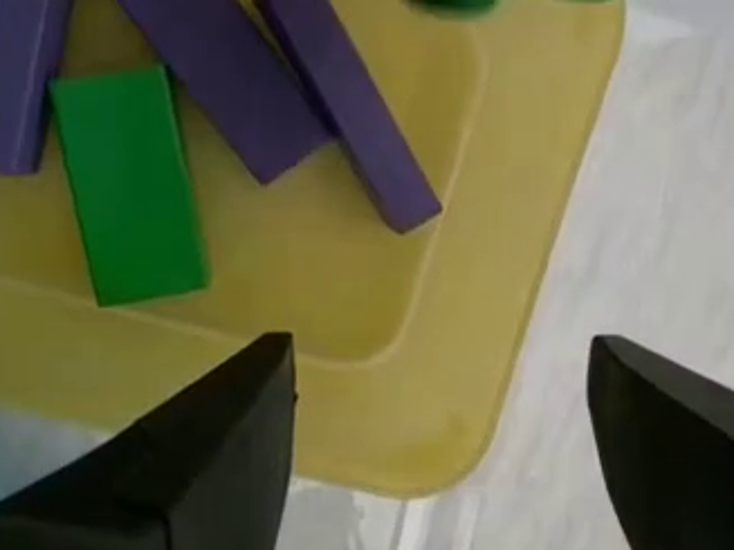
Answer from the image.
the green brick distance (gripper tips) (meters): 0.114
